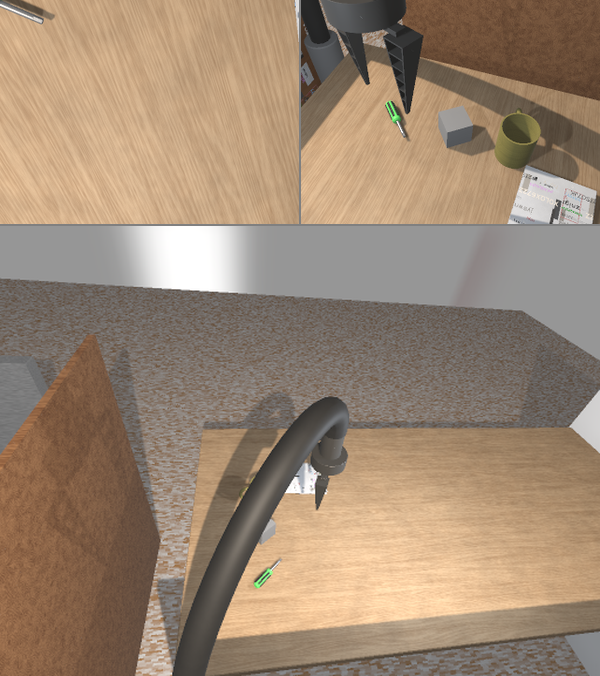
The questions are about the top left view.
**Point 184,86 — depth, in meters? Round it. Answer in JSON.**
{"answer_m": 0.38}

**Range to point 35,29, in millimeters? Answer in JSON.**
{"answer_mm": 332}

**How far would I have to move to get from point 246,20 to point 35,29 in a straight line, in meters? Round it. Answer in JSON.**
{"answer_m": 0.22}

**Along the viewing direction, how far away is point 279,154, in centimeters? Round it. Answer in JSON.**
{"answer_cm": 42}

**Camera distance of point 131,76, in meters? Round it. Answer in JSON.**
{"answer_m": 0.36}

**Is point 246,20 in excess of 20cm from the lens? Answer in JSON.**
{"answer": true}

